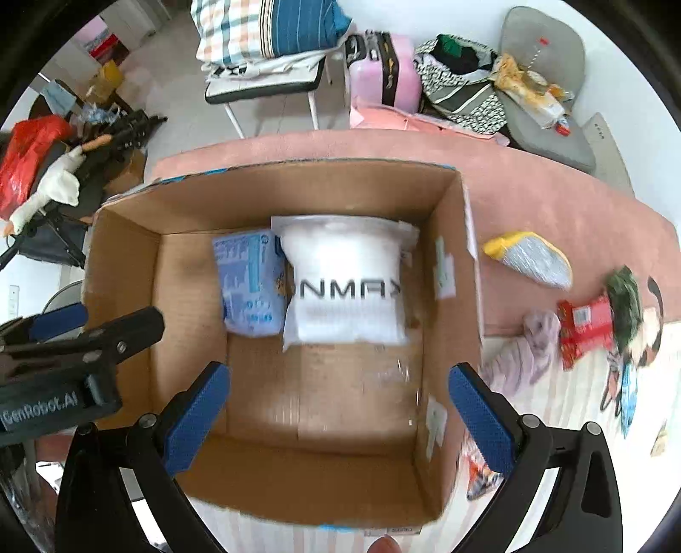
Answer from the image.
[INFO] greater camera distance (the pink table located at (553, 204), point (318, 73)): point (318, 73)
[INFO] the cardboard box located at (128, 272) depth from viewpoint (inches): 9.1
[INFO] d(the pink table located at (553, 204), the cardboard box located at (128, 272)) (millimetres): 534
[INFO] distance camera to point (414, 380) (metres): 0.235
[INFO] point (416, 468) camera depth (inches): 7.8
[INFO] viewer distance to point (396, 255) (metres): 0.199
